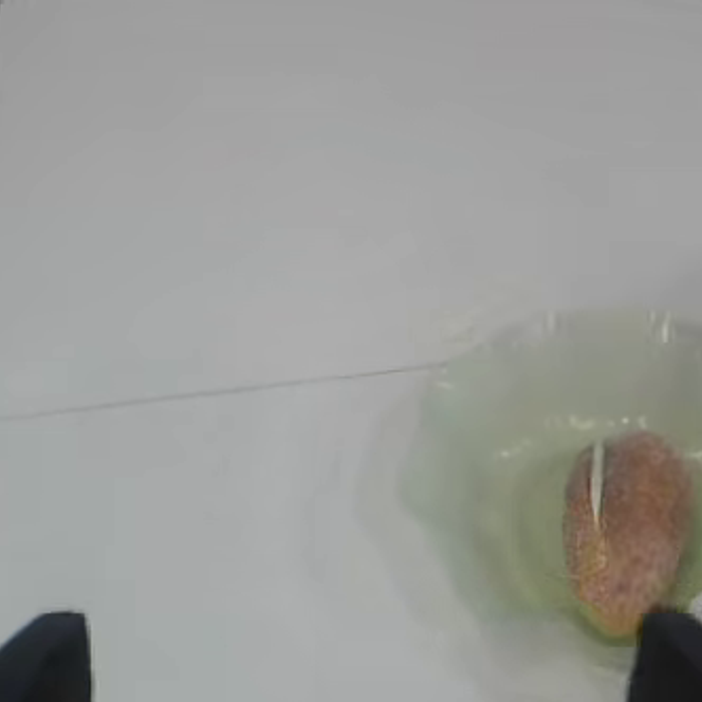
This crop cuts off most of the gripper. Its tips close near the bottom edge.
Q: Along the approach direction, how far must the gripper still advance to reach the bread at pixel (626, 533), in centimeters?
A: Still 35 centimeters.
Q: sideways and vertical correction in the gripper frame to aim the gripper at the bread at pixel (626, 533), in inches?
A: Shift 5 inches right and 6 inches down.
